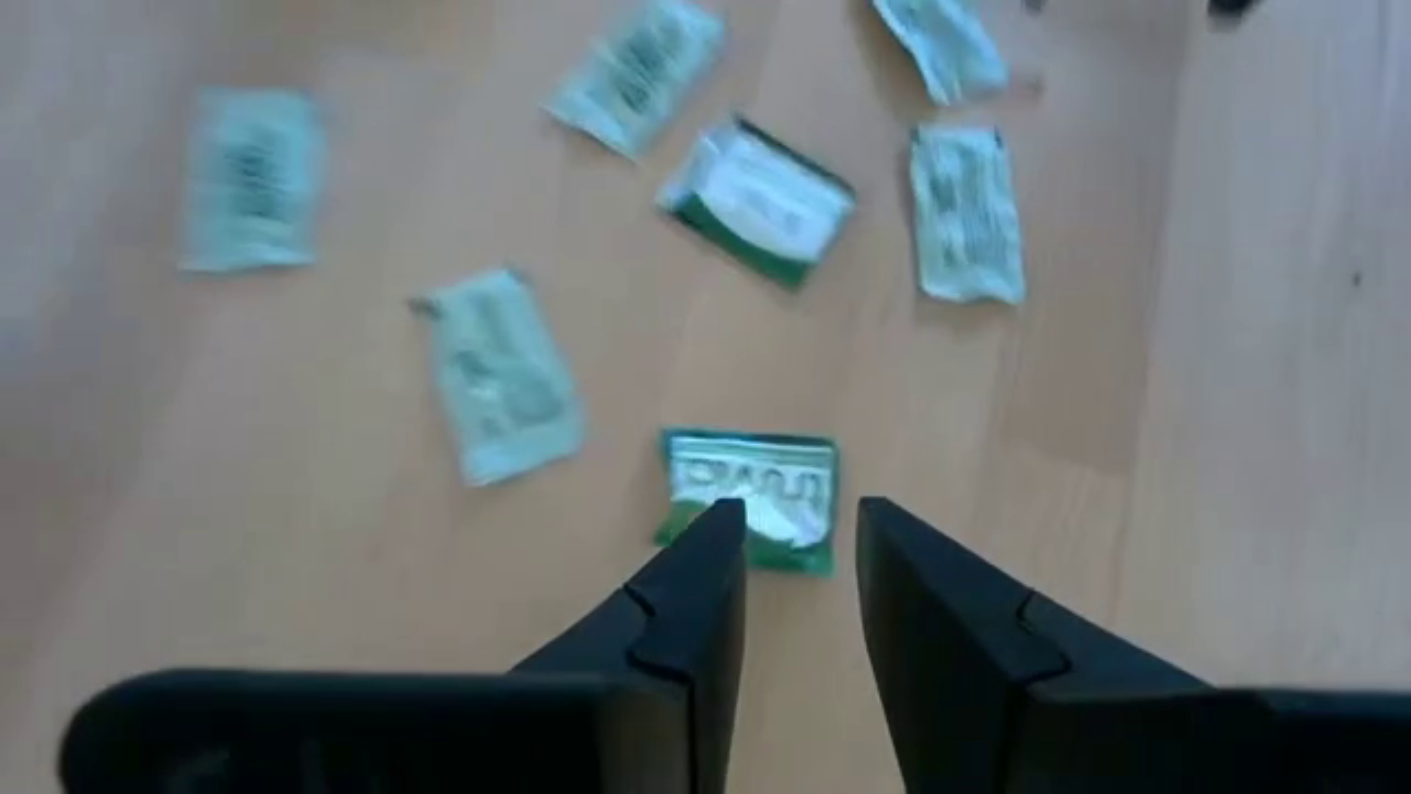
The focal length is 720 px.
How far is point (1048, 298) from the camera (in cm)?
22.4
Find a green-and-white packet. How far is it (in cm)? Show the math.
Location: (256, 144)
Opposite edges: (191, 179), (323, 184)
Apparent size = √((323 − 191)² + (184 − 179)²) = 132 px
Physical size ≈ 4.1 cm
Depth = focal length × physical size ÷ apparent size = 720 × 4.1 ÷ 132 = 22.4 cm
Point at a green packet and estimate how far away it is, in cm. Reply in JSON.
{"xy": [772, 470], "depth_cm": 20.5}
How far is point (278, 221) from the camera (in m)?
0.218
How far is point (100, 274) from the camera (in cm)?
21.3
